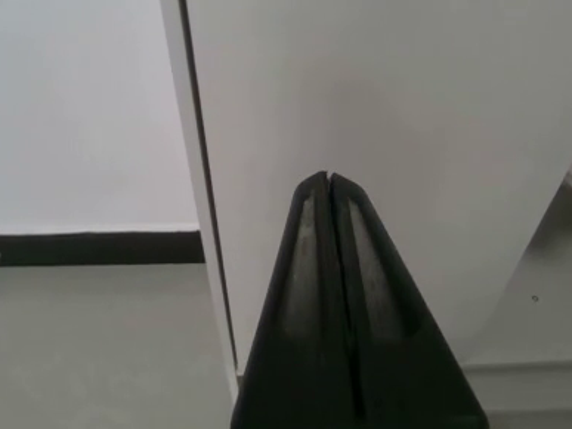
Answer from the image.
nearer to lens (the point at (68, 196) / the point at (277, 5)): the point at (277, 5)
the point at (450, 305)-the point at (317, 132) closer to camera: the point at (317, 132)
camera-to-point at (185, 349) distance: 65.0 cm
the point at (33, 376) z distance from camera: 62.7 cm
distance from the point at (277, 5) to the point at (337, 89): 5.4 cm
